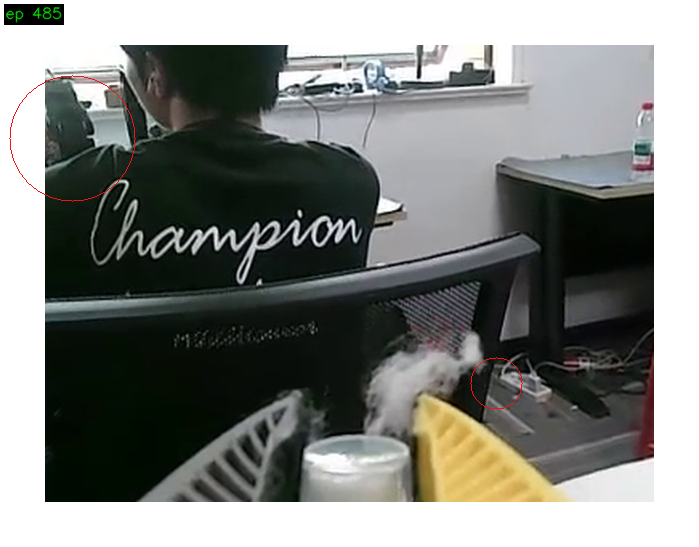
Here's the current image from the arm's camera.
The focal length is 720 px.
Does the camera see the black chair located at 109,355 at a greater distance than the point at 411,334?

No

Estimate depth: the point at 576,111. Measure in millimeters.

2097mm

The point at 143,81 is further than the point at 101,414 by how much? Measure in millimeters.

203mm

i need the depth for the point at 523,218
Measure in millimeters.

2124mm

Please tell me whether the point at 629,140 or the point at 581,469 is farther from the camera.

The point at 629,140

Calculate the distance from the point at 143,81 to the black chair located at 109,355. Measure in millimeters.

349mm

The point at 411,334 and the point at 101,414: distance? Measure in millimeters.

234mm

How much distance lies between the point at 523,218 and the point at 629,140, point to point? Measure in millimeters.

411mm

